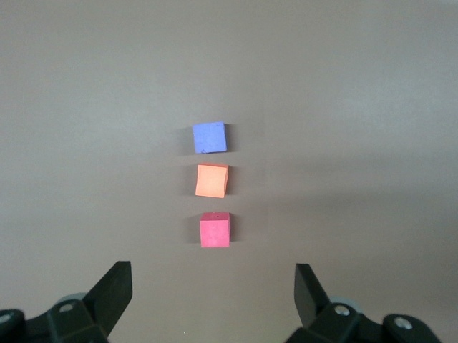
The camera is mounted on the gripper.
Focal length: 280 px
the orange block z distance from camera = 573 millimeters.
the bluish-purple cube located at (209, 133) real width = 63 millimeters.
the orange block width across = 61 millimeters.
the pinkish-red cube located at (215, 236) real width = 60 millimeters.
